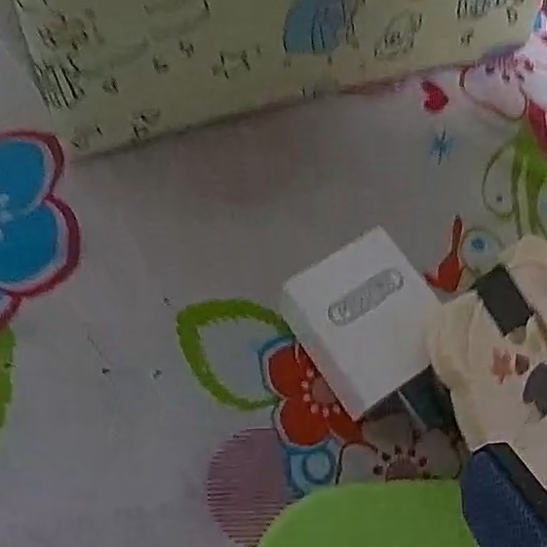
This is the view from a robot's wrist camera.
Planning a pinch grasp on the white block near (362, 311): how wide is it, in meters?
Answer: Around 0.042m, I'd say.
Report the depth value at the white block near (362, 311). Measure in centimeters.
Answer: It's 17.1cm away.
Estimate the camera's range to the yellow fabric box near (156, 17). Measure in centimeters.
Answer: Its depth is about 16.8cm.
